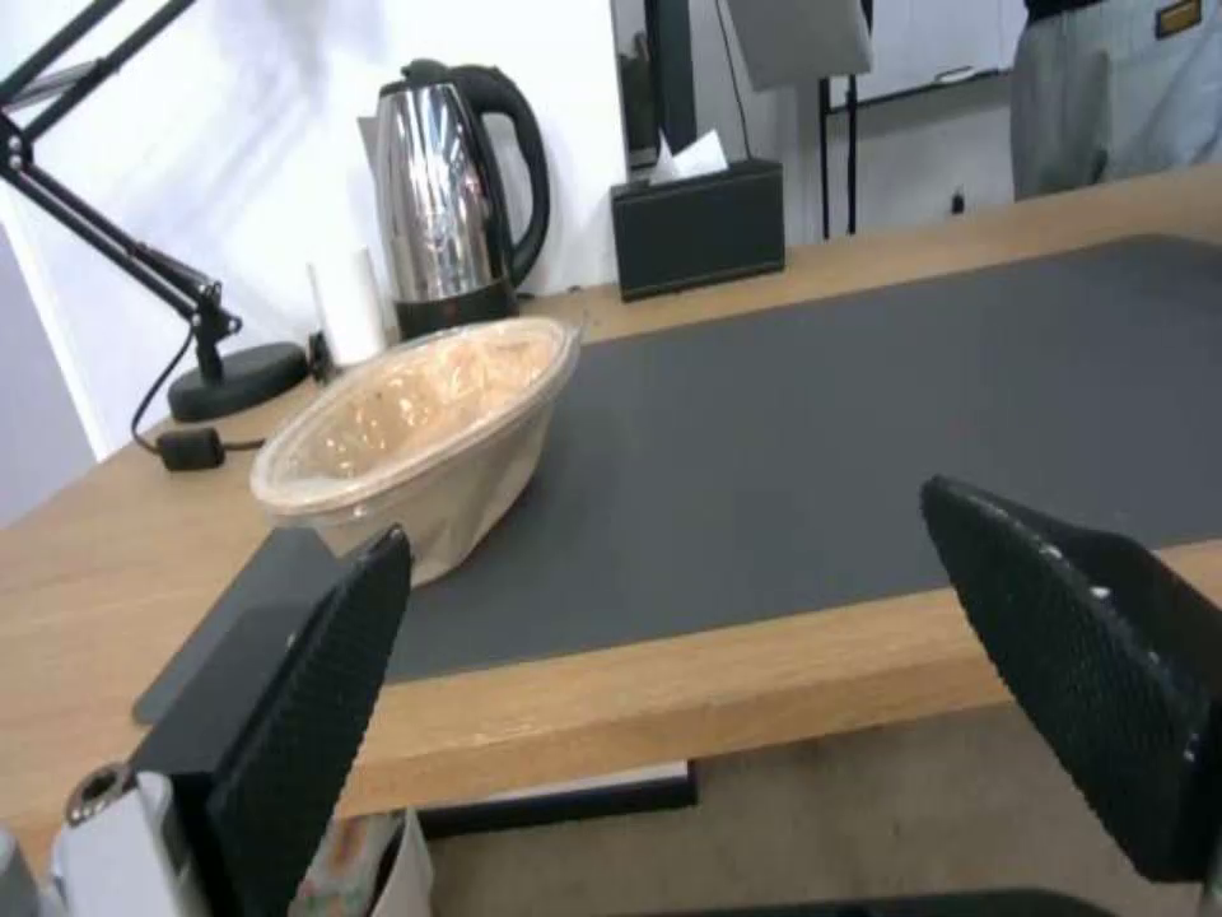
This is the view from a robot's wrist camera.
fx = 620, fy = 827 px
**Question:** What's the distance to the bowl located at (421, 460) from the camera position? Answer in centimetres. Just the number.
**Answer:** 26.5

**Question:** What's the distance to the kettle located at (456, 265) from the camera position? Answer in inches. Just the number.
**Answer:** 28.0

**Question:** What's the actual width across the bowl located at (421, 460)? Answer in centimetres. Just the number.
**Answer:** 12.8

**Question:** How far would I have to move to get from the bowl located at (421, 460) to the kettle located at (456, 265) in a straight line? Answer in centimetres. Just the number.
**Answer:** 48.8

